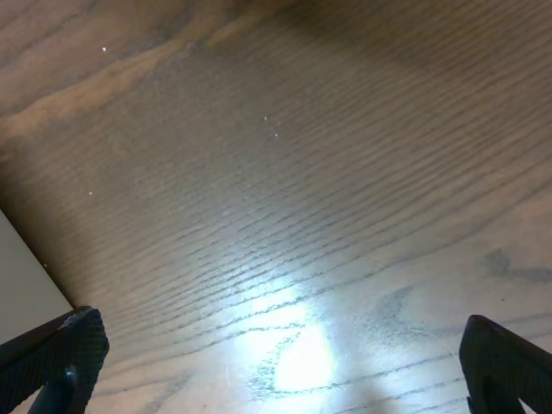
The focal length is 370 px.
distance from camera to the surface at x=216, y=176? Roughly is fine. Answer in a sentence.
Answer:
The camera is 9 inches from the surface at x=216, y=176.
From this vantage point, how far off is the surface at x=78, y=246? Roughly is fine. Tell me briefly.
Answer:
10 inches or so.
If I'm looking through this camera, how far away is the surface at x=363, y=148? Roughly is fine. Tell me briefly.
Answer:
8 inches.
Quick check: how far is the surface at x=475, y=186 from the surface at x=216, y=176? Roughly is fine. Answer in a sentence.
Answer:
I get 6 inches.
Length of the straight line joining the surface at x=78, y=246 and the surface at x=384, y=252? Roughly is fine. Tell me briefly.
Answer:
Close to 8 inches.
